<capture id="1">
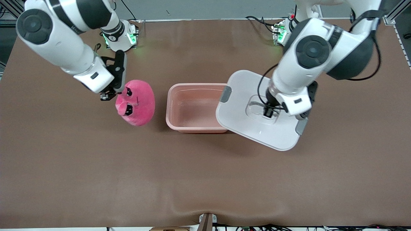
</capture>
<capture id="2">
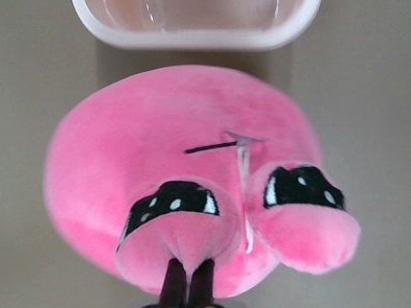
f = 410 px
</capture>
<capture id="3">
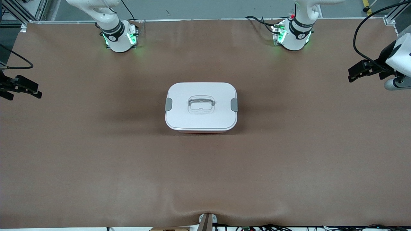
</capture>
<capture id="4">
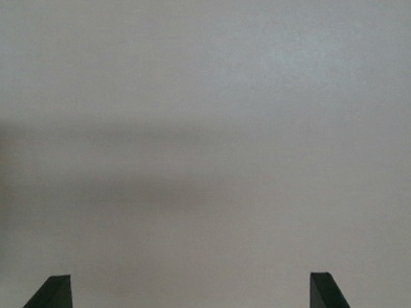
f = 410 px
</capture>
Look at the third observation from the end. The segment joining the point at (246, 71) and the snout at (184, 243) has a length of 0.373 m.
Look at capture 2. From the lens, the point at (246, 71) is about 0.505 m away.
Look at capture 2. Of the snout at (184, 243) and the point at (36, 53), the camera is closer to the snout at (184, 243).
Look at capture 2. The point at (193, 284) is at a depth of 0.142 m.
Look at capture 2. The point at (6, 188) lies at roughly 0.577 m from the camera.
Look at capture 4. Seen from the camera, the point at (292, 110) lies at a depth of 0.570 m.
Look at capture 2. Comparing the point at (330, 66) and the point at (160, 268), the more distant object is the point at (330, 66).
